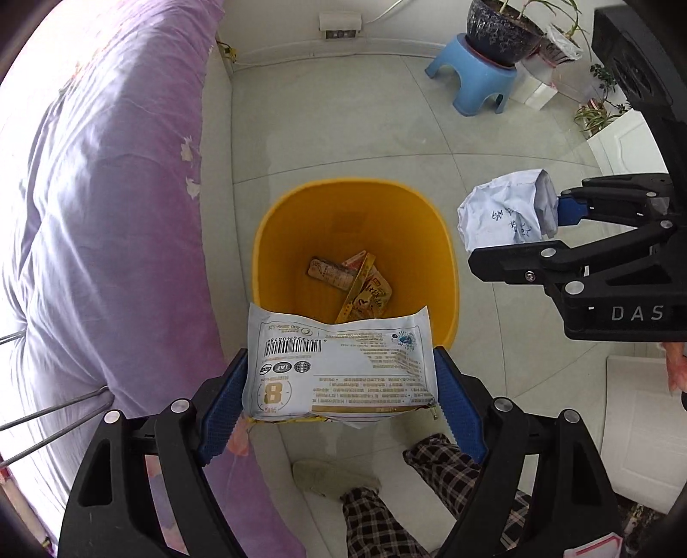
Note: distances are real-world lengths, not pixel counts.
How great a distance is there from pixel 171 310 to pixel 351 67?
97.1 centimetres

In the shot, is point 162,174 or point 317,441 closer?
point 162,174

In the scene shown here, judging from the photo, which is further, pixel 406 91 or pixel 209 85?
pixel 406 91

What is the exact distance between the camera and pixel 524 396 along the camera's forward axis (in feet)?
2.07

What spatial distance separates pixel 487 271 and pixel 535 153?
104.3 cm

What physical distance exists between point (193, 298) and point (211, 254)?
0.23 meters

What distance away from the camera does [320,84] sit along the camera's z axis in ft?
2.29

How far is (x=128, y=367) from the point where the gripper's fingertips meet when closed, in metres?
0.17

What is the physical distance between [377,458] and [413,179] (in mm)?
768

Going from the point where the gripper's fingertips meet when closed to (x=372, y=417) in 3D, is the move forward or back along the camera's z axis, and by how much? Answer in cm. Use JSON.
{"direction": "back", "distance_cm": 4.2}

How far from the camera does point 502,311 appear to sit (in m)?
0.65

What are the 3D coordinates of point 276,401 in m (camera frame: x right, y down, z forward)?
(-0.024, 0.044, 0.088)

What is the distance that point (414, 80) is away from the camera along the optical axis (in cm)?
72.7

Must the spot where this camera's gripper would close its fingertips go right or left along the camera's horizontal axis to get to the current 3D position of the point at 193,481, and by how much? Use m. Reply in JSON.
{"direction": "left", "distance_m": 0.035}

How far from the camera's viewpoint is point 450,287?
26.9 cm

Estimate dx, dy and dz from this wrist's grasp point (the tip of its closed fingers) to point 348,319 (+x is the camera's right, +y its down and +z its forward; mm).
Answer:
(10, 29, 319)

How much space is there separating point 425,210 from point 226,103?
0.73m

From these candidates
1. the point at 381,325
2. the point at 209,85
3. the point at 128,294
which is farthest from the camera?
the point at 209,85

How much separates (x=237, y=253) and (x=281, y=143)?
0.34 m

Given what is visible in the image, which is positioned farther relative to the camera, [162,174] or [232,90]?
[232,90]

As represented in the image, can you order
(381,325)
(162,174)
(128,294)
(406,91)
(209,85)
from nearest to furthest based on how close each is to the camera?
(381,325), (128,294), (162,174), (209,85), (406,91)

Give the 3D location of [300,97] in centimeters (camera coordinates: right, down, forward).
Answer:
(-13.2, -59.1, 68.5)

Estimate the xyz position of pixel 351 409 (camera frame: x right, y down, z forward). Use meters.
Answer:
(0.003, 0.045, 0.086)

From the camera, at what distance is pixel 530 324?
65.4 centimetres

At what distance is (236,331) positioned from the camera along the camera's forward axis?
0.50 meters

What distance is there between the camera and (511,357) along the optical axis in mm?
639

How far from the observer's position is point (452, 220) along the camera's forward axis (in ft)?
2.19
